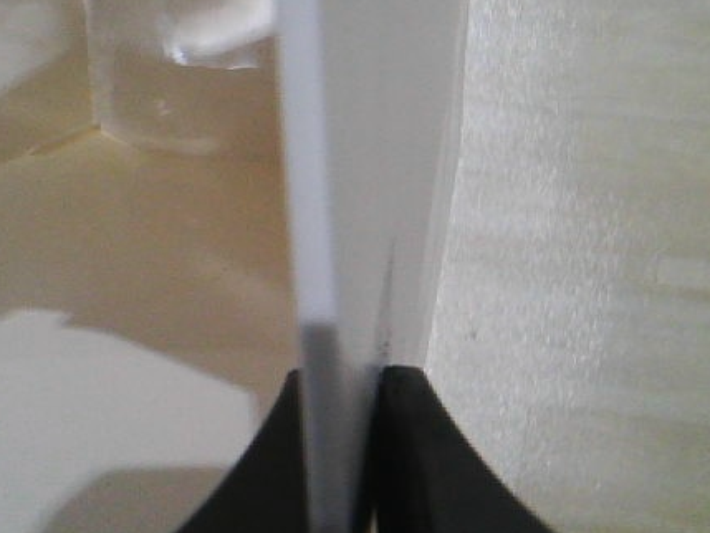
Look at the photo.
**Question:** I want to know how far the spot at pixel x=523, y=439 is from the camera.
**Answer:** 82 cm.

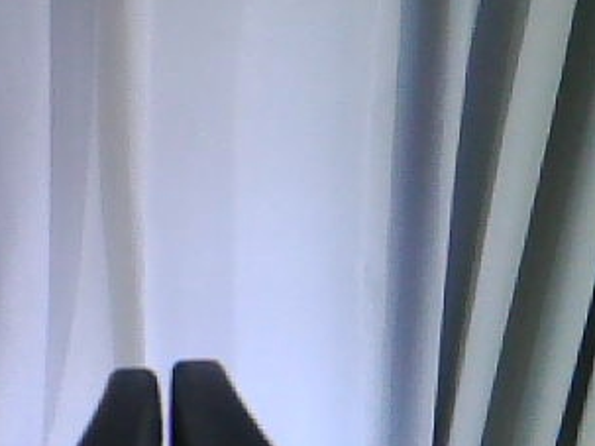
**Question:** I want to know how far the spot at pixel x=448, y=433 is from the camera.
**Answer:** 109 cm.

